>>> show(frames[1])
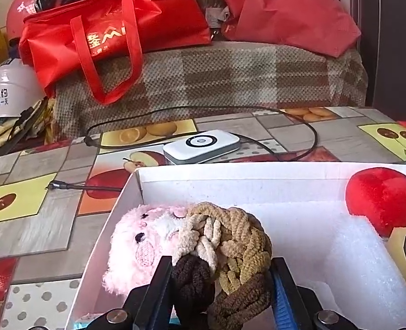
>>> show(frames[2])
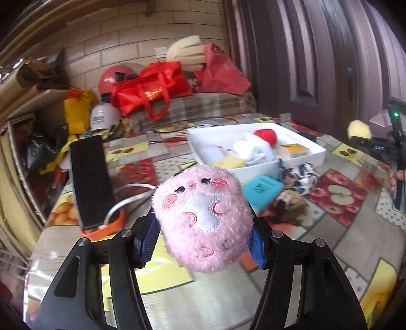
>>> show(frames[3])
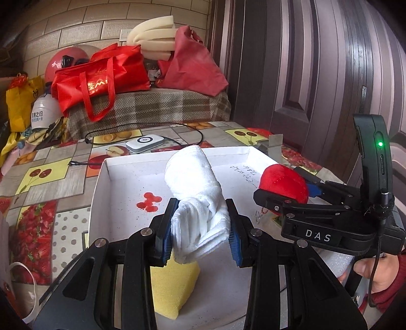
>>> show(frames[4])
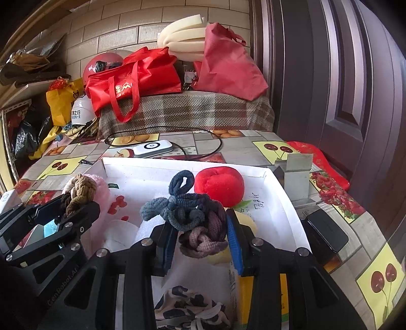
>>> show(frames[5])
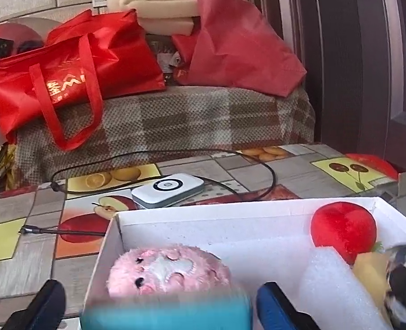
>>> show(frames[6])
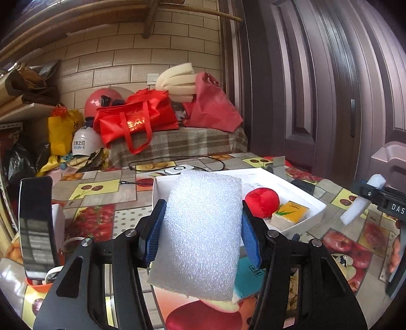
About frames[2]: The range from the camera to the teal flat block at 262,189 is 0.214 m.
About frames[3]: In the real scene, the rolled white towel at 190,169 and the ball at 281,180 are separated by 0.099 m, point to point.
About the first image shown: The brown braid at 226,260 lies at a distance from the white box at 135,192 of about 0.145 m.
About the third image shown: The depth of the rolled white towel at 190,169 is 0.113 m.
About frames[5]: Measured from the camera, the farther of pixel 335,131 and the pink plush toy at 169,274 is pixel 335,131.
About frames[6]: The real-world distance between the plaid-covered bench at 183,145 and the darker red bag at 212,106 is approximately 0.246 m.
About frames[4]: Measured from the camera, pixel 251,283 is 0.098 m away.
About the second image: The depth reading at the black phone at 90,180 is 0.205 m.
